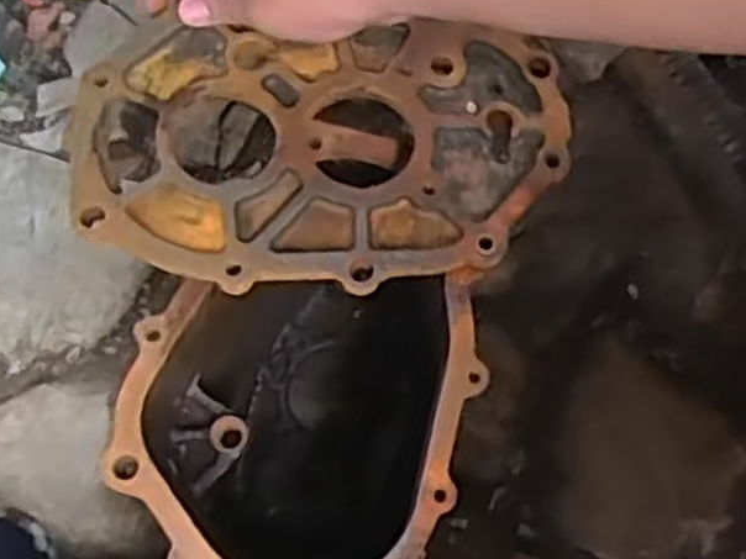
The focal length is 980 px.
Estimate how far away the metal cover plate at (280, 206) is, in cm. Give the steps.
Edge pixels: (68, 149), (570, 162)
Actual size: about 28.9 cm
Size in pixels = sqrt((570 - 68)^2 + (162 - 149)^2) = 502 px
Depth = focal length * actual size / size in pixels = 980 * 28.9 / 502 = 56.4 cm
